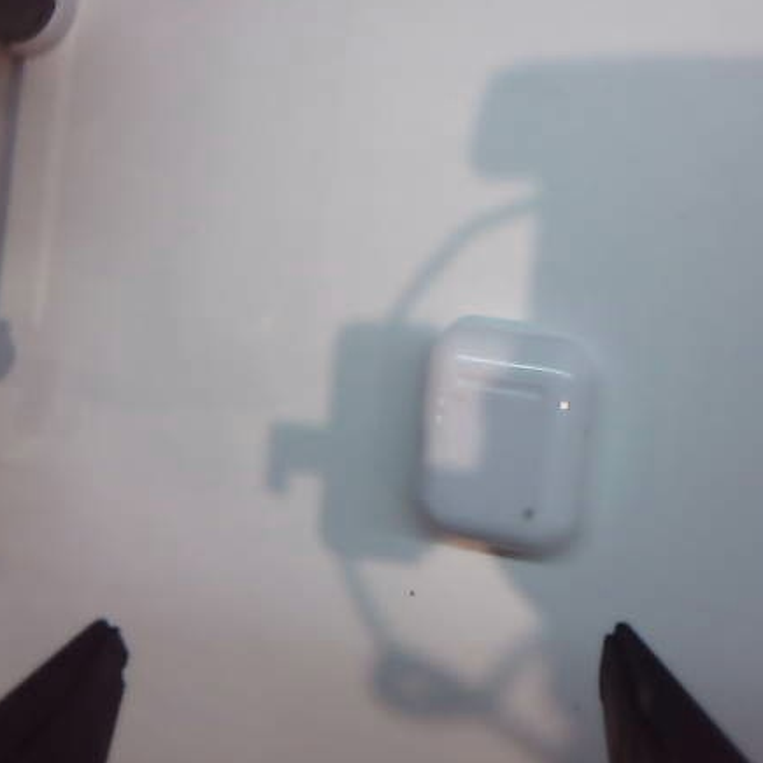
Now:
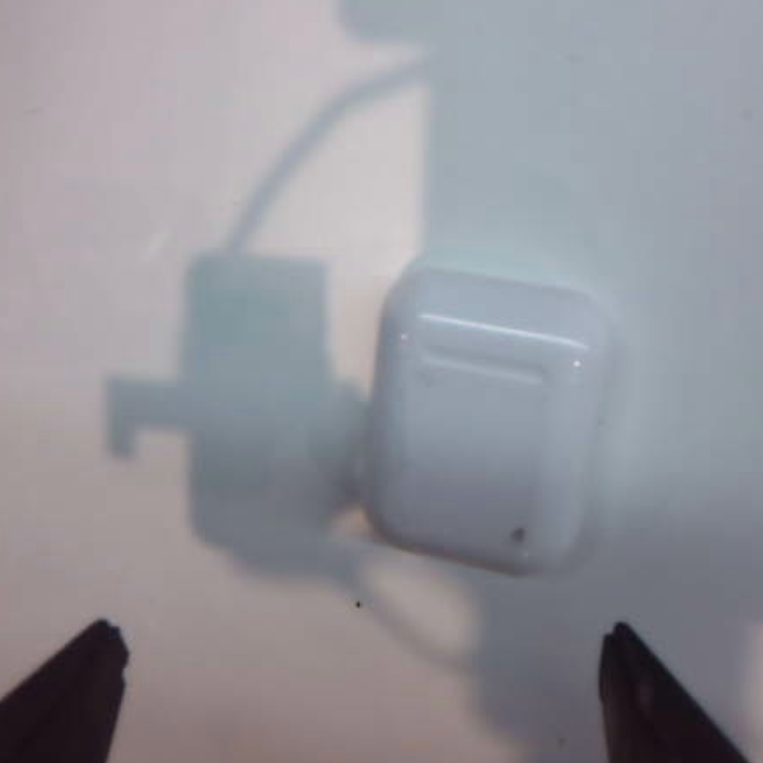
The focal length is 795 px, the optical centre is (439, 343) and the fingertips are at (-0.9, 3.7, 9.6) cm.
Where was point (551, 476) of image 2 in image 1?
[549, 468]
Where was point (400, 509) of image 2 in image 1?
[442, 498]
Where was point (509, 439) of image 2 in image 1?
[519, 441]
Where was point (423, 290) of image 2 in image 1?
[459, 338]
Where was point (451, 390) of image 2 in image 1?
[477, 405]
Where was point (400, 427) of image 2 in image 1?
[441, 434]
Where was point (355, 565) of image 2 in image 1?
[419, 558]
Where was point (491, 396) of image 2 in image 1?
[505, 409]
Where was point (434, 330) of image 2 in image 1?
[465, 364]
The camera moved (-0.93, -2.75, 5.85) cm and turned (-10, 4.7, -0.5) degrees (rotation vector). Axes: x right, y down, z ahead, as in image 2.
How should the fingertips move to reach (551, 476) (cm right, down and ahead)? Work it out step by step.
In image 1: (549, 468)
Lens distortion: small
With the camera's turn undone = (549, 468) rotated by (10, -4.7, 0.5) degrees = (482, 328)
Shift in y = 328 - 476 = -148 px
Pixels from centre = 328 - 343 = -15 px
Depth = (focal length · move down - pixels from centre · move ahead) / shift = (795 · (-2.75) - (-15) · 5.85) / (-148) = (-2186.25 - (-87.75)) / (-148) = -2098.5 / (-148) = 14.2 cm
Right of the camera = (x - centre x) · depth / focal length = (551 - 439) · 14.2 / 795 = 2.0 cm
Down from the camera = (y - centre y) · depth / focal length = (476 - 343) · 14.2 / 795 = 2.4 cm
From the fingertips = (right, down, depth) - fingertips = (2.0, 2.4, 14.2) - (-0.9, 3.7, 9.6) = (2.9, -1.3, 4.6) cm
Between the fingers? no
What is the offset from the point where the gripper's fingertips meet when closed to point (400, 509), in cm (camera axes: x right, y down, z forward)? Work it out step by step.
In image 1: (442, 498)
Lens distortion: small
With the camera's turn undone = (442, 498) rotated by (10, -4.7, 0.5) degrees = (376, 357)
Shift in y = 357 - 509 = -152 px
Pixels from centre = 357 - 343 = 14 px
Depth = (focal length · move down - pixels from centre · move ahead) / shift = (795 · (-2.75) - 14 · 5.85) / (-152) = (-2186.25 - 81.9) / (-152) = -2268.15 / (-152) = 14.9 cm
Right of the camera = (x - centre x) · depth / focal length = (400 - 439) · 14.9 / 795 = -0.7 cm
Down from the camera = (y - centre y) · depth / focal length = (509 - 343) · 14.9 / 795 = 3.1 cm
From the fingertips = (right, down, depth) - fingertips = (-0.7, 3.1, 14.9) - (-0.9, 3.7, 9.6) = (0.2, -0.6, 5.3) cm
Between the fingers? no
